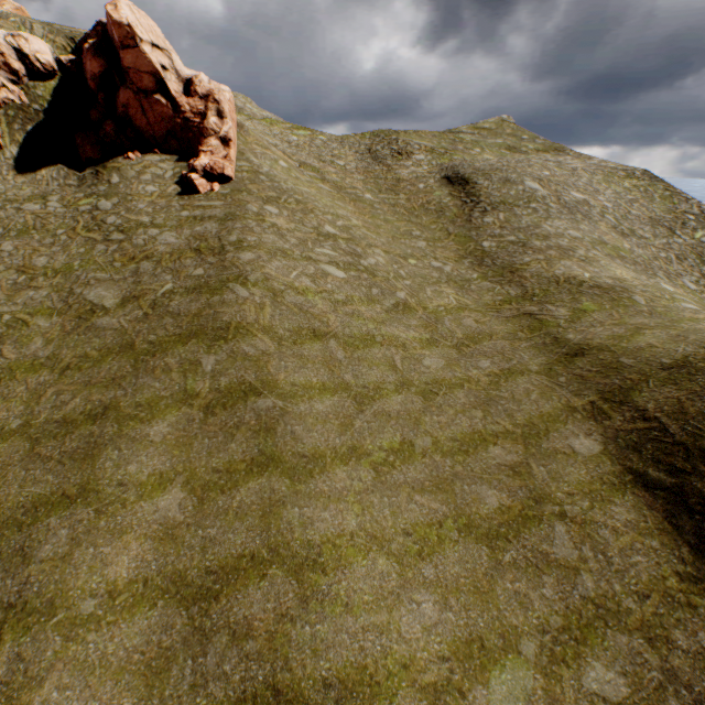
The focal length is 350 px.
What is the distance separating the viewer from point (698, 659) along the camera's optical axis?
903 cm

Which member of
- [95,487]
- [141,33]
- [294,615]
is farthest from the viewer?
[141,33]

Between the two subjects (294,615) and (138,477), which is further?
(138,477)

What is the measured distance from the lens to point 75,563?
10109mm

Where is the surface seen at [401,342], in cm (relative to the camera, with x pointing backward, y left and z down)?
(-1812, -252, -54)

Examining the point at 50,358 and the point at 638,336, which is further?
the point at 638,336

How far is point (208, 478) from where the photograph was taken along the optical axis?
12.1 metres

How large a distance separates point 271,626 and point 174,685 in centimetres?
251

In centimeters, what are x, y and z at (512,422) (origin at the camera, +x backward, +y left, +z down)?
(-1469, -668, 291)

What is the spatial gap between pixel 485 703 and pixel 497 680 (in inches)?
24.1

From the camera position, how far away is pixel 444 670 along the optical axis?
9102 millimetres

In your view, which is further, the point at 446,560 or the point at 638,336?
the point at 638,336

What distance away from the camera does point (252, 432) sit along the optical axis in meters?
13.2

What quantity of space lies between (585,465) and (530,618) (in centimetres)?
567

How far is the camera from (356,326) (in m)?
18.2

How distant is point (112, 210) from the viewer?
2145cm

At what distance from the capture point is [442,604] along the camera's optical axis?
33.1ft

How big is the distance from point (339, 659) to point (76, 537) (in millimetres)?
8418

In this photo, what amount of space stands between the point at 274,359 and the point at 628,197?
135 feet

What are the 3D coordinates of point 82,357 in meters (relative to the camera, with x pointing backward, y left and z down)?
(-15.24, 11.69, 0.21)

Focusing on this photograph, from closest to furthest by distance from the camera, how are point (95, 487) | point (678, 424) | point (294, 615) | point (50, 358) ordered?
point (294, 615)
point (95, 487)
point (678, 424)
point (50, 358)

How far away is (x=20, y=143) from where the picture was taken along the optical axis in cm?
2266

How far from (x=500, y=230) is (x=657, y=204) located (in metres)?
22.2
